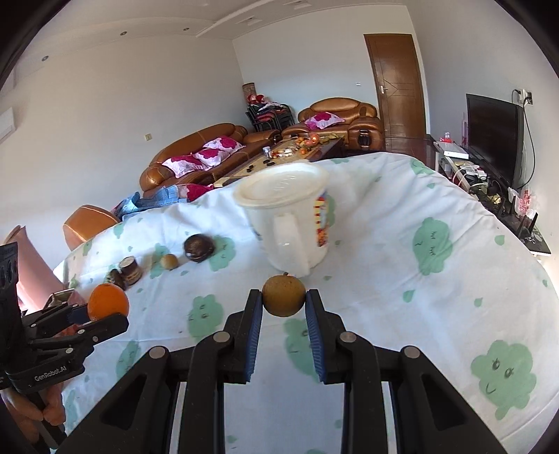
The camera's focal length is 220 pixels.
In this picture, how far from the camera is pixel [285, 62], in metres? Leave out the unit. 3.030
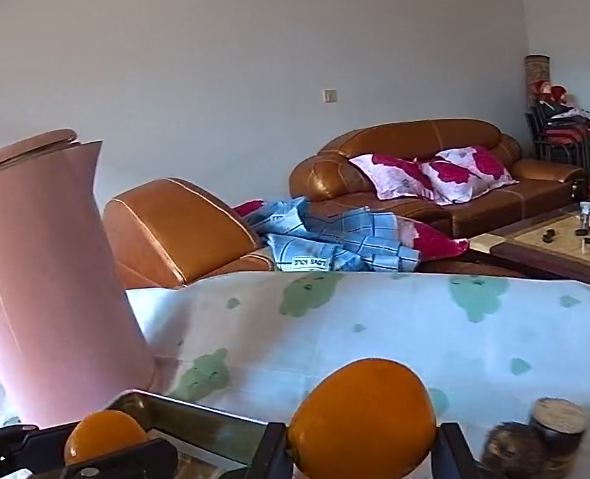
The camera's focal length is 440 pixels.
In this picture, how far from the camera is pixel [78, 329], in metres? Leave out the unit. 0.285
